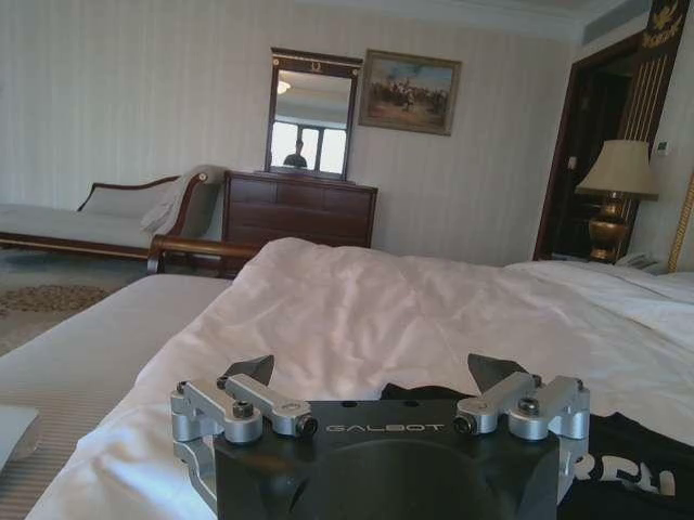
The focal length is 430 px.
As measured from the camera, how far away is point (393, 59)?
11.322ft

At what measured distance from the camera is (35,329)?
2.083m

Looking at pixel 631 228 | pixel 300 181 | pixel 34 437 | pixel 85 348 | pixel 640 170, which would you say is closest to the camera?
pixel 34 437

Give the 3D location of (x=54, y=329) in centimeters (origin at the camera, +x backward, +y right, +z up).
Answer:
(-108.8, -75.8, -16.8)

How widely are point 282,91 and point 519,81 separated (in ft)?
6.470

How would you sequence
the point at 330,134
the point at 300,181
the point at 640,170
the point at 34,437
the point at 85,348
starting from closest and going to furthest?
the point at 34,437 → the point at 85,348 → the point at 640,170 → the point at 300,181 → the point at 330,134

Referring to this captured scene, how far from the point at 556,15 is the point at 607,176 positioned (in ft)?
6.110

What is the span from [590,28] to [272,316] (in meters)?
3.740

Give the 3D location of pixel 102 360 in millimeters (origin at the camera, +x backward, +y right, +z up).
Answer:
(-958, -559, -216)

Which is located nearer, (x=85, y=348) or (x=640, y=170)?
(x=85, y=348)

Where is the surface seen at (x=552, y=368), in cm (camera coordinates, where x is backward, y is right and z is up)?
(-76.2, 36.5, -18.7)

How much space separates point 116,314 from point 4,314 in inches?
59.21

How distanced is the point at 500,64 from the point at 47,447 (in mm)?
3854

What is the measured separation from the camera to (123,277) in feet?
10.053

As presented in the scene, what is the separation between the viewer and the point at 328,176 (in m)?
3.598

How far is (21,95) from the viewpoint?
3389mm

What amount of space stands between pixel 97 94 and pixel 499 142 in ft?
10.959

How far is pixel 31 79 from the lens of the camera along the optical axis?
3.368m

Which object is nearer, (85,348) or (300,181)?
(85,348)

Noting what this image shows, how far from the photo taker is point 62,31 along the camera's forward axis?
3308 millimetres

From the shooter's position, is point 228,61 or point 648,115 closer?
point 648,115

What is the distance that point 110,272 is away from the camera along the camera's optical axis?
123.78 inches

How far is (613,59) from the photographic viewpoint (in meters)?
3.012
